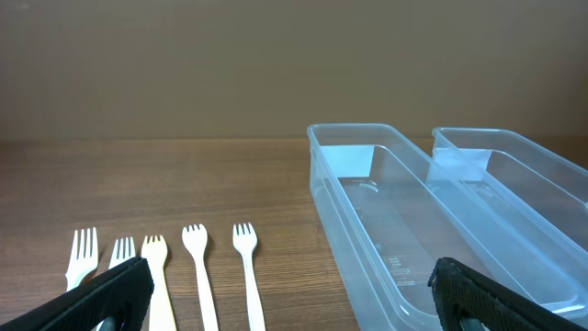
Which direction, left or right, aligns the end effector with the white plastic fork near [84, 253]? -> Left
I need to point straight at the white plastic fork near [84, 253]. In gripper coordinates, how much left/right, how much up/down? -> 235 millimeters left, 161 millimeters down
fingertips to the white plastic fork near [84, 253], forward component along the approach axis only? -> 183 millimeters
